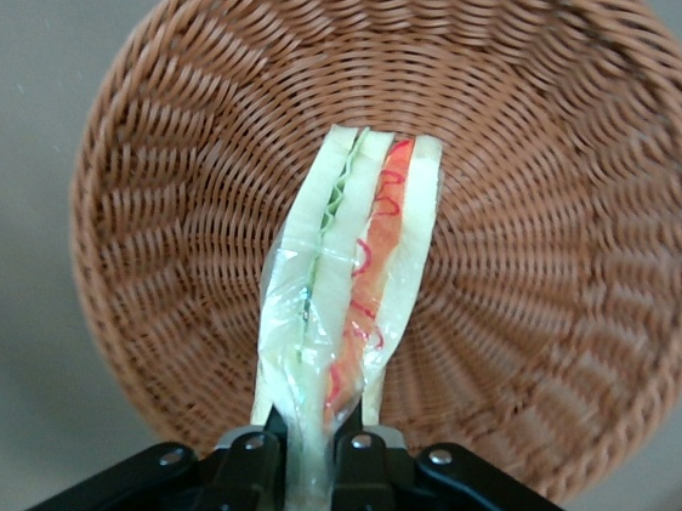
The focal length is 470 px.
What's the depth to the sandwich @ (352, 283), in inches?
6.0 in.
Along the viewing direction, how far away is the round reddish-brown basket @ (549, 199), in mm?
231 mm.
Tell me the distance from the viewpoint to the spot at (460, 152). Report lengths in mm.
231 mm.
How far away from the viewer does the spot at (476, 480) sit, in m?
0.100 m.
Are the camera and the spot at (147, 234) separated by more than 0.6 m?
No.
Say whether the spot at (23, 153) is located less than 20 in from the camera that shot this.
Yes.
